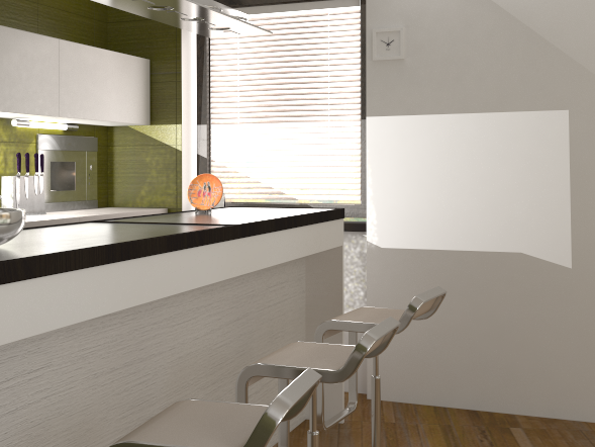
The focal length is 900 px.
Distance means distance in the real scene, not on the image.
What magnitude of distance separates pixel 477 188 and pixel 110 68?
2256mm

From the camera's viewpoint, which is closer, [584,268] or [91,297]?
[91,297]

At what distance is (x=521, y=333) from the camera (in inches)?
199

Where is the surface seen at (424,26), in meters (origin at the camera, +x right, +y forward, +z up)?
(0.72, 5.11, 1.11)

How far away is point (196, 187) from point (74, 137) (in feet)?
5.08

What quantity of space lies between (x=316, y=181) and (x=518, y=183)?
1275mm

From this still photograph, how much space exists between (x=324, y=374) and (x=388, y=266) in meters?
2.56

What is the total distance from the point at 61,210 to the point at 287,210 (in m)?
1.63

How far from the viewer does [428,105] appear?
5127mm

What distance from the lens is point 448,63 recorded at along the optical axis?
5080 millimetres

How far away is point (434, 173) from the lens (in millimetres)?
5142

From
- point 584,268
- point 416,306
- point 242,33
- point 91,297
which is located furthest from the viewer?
point 584,268

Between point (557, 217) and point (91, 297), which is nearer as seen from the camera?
point (91, 297)

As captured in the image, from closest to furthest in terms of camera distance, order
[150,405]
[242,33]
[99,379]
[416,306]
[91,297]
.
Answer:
[91,297], [99,379], [150,405], [416,306], [242,33]

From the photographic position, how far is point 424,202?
5172 mm

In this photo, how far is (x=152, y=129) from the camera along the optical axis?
582cm

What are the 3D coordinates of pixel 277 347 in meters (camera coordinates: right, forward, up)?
(-0.10, 4.45, -0.61)

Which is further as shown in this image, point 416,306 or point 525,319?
point 525,319

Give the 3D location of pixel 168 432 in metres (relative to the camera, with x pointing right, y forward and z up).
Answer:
(-0.30, 2.08, -0.48)

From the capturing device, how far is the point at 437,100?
16.8ft

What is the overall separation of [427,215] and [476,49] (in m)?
0.97

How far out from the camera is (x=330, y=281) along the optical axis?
4811 mm

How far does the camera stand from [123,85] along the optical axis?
5.47 m
